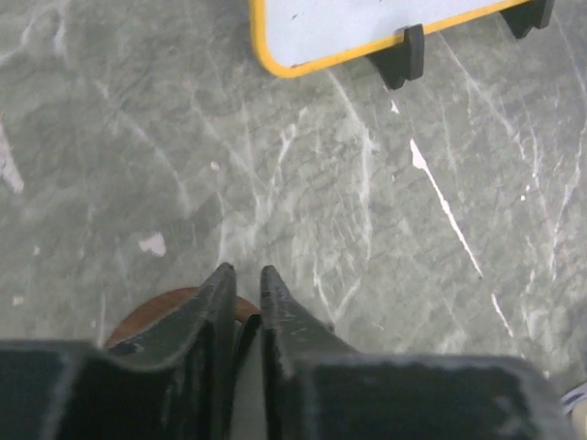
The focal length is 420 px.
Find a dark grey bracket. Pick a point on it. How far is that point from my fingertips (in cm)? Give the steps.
Where the fingertips would meet: at (247, 273), depth ≈ 14.9 cm
Dark grey bracket: at (397, 61), depth ≈ 26.0 cm
Forward = object depth - fingertip depth = 26.0 - 14.9 = 11.1 cm
Right of the fingertips ≈ 8.9 cm
Down from the fingertips ≈ -11.9 cm
Total distance = sqrt(forward^2 + right^2 + down^2) = sqrt(11.1^2 + 8.9^2 + (-11.9)^2) = 18.5 cm
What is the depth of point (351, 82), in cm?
27.0
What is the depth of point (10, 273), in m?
0.18
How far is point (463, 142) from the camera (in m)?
0.29
